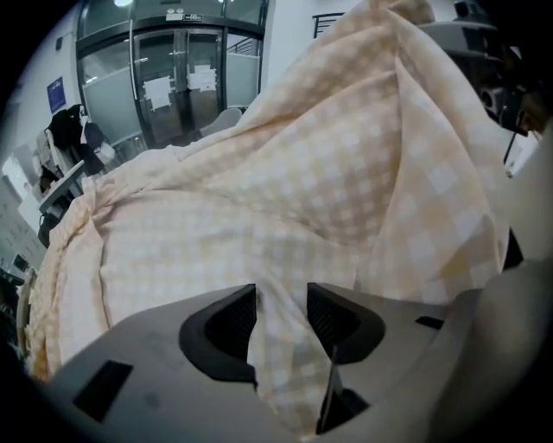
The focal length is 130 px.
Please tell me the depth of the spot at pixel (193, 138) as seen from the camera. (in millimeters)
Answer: 942 mm
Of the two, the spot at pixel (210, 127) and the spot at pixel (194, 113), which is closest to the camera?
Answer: the spot at pixel (210, 127)
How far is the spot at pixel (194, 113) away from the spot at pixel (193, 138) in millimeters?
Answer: 1872 mm
